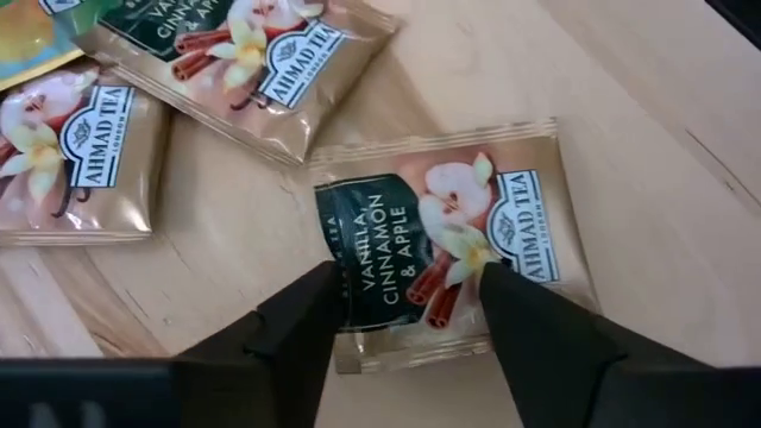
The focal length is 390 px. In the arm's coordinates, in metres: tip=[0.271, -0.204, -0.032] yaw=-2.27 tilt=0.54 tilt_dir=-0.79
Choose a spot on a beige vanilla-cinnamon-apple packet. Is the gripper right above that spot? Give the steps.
Beige vanilla-cinnamon-apple packet: at (446, 239)
Where the gripper would land: (418, 284)
Error right in the picture ~ 0.008 m
Error up in the picture ~ 0.012 m
Picture right, in the arm's axes = (cos(yaw), sin(yaw)) = (cos(-2.27), sin(-2.27)) = (-0.644, -0.765)
Picture up, in the arm's axes = (-sin(yaw), cos(yaw)) = (0.765, -0.644)
Move = error right * picture right + error up * picture up = 0.008 * (-0.644, -0.765) + 0.012 * (0.765, -0.644) = (0.004, -0.014) m
Goal = tip + move = (0.271, -0.204) + (0.004, -0.014) = (0.275, -0.218) m
Length of the move = sqrt(0.004**2 + (-0.014)**2) = 0.015 m
Lined up (within 0.02 m)? 0.015 < 0.02, so yes
